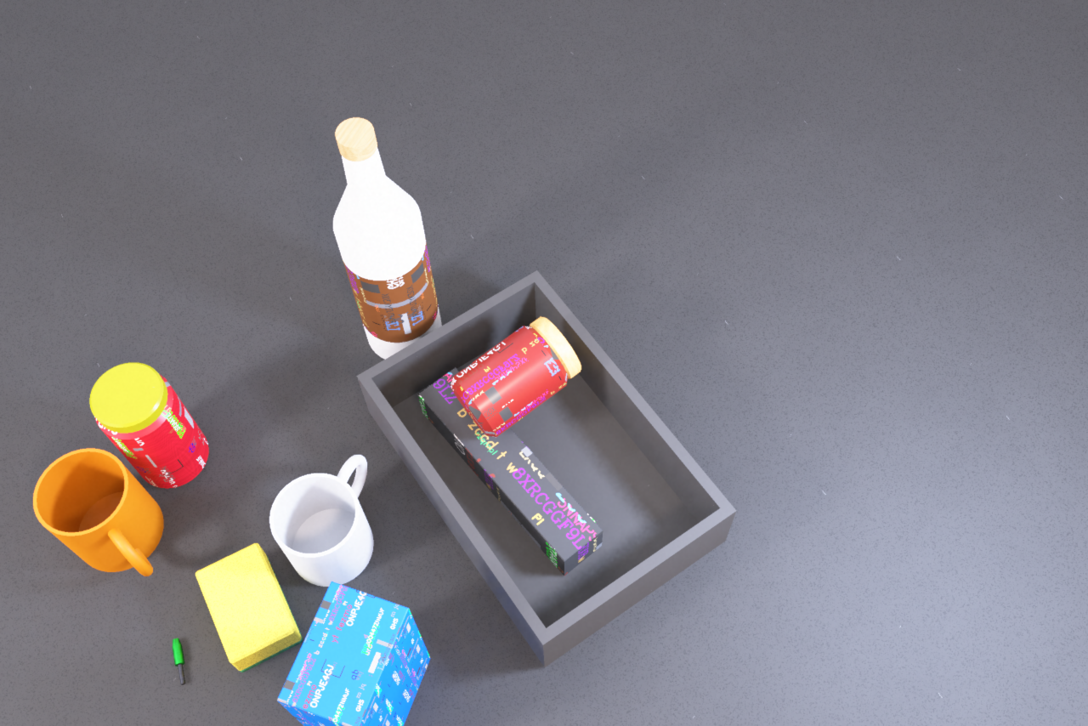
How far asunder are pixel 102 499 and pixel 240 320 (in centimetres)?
22.2

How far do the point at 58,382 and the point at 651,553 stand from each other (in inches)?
23.89

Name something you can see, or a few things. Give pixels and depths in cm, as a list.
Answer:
- mug (324, 524): 102.0 cm
- plug (178, 658): 95.9 cm

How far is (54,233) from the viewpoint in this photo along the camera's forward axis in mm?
1189

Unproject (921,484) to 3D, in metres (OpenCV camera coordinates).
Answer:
(0.352, 0.113, 1.032)

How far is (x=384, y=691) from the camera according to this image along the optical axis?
83.3cm

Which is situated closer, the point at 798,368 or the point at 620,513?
the point at 620,513

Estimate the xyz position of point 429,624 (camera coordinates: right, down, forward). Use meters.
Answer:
(-0.101, 0.230, 0.977)

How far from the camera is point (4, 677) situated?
0.962 metres

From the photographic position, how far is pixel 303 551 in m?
1.008

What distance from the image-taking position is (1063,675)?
946mm

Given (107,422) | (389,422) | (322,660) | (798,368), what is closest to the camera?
(322,660)

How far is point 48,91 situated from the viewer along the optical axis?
1287 mm

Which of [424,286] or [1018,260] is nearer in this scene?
[424,286]

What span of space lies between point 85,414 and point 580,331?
1.610 feet

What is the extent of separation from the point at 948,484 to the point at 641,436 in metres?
0.289

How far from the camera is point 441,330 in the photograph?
3.396 feet

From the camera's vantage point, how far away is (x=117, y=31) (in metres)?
1.332
